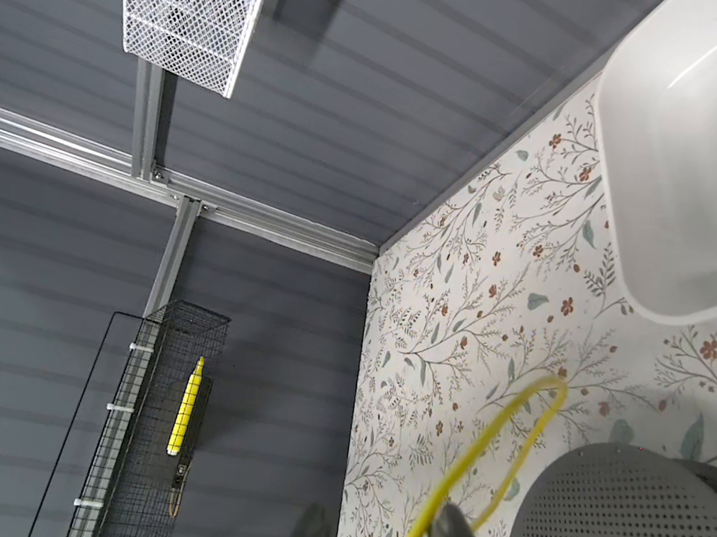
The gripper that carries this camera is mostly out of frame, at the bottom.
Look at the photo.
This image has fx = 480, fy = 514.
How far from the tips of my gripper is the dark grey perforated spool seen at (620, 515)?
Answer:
Roughly 264mm.
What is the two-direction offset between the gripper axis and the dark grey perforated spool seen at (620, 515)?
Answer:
146mm right / 176mm down.
